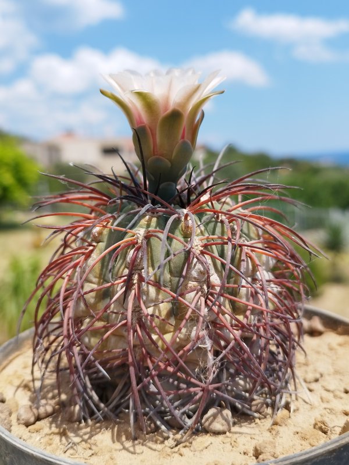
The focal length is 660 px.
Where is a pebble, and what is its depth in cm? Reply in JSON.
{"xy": [217, 420], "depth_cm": 27.4}
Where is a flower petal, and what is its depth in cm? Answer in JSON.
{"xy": [169, 132], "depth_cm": 28.1}
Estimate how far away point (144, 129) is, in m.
0.283
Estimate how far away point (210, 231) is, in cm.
28.1
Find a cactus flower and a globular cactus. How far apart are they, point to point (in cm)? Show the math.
Cactus flower: at (163, 118), depth: about 27.7 cm
Globular cactus: at (173, 285), depth: about 26.9 cm
Gap in the image plane: about 6.9 cm
Depth gap = 27.7 - 26.9 = 0.8 cm
Total distance = sqrt(gap in the image plane^2 + depth gap^2) = sqrt(6.9^2 + 0.8^2) = 6.9 cm
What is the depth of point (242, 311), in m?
0.278
